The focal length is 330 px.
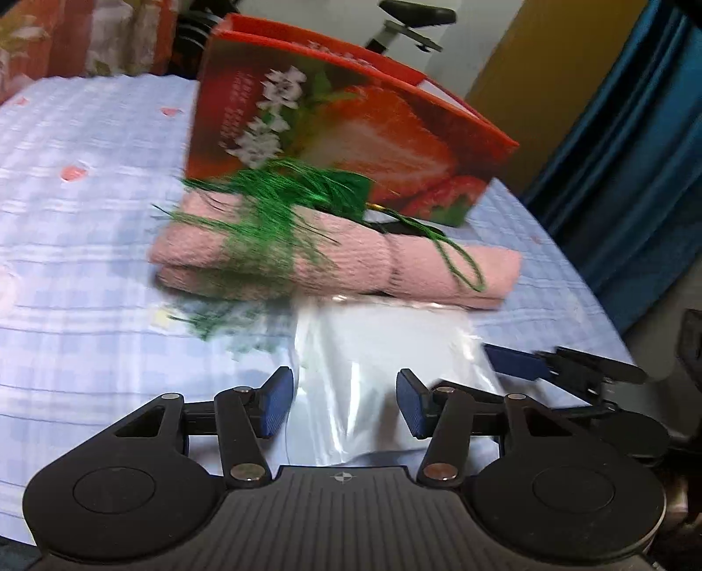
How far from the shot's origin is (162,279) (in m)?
0.16

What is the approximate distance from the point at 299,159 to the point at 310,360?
16.6cm

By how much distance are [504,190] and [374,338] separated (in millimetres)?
554

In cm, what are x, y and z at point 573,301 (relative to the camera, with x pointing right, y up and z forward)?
(33.1, -0.5, 39.4)

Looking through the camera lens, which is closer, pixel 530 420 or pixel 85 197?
pixel 530 420

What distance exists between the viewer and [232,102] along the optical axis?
19.7cm

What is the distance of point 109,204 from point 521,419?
27.1 cm

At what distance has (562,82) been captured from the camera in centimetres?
58.5

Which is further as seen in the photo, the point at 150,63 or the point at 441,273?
the point at 150,63

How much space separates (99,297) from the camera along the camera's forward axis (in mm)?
150

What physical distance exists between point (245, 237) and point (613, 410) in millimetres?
222

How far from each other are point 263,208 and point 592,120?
962 millimetres

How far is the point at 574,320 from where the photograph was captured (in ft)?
1.17

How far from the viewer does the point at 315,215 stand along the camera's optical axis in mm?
190

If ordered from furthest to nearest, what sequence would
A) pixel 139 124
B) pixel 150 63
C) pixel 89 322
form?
1. pixel 150 63
2. pixel 139 124
3. pixel 89 322

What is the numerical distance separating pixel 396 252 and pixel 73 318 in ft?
0.66

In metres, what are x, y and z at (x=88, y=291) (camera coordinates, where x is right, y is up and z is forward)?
(-0.149, 0.003, 0.148)

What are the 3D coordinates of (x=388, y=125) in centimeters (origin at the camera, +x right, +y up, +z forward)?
(3.6, 14.2, 24.4)

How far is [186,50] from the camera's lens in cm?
75.1

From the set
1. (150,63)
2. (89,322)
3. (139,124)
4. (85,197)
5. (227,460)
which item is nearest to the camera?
(227,460)

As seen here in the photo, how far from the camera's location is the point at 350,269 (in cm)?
18.9

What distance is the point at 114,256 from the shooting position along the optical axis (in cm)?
17.0

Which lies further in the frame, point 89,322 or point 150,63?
point 150,63
